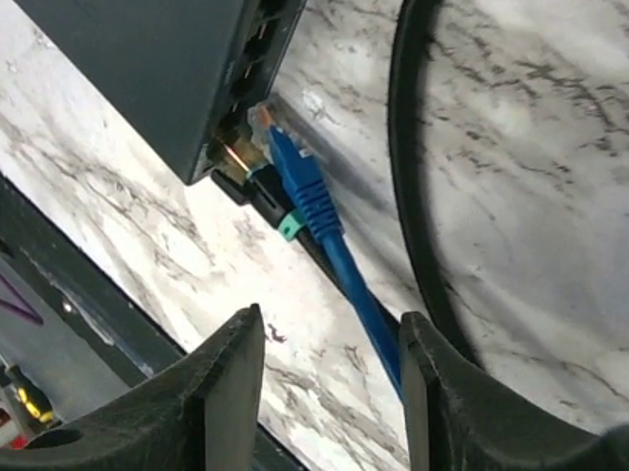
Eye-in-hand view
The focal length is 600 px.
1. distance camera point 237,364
Maybe 0.114 metres.
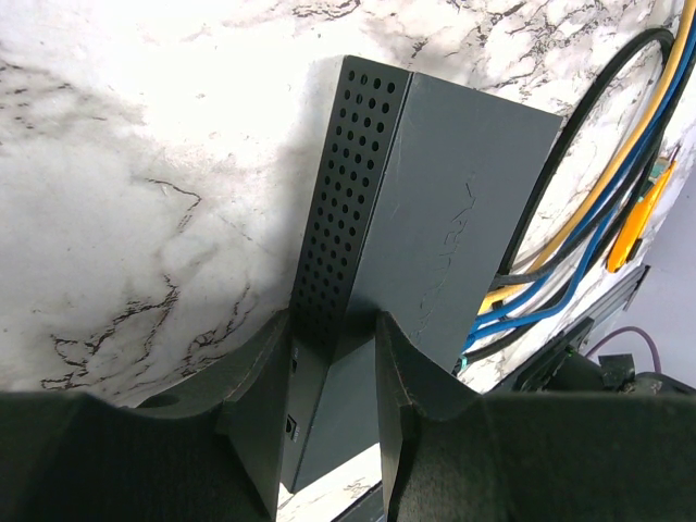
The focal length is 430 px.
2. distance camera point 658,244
Maybe 0.655 metres.
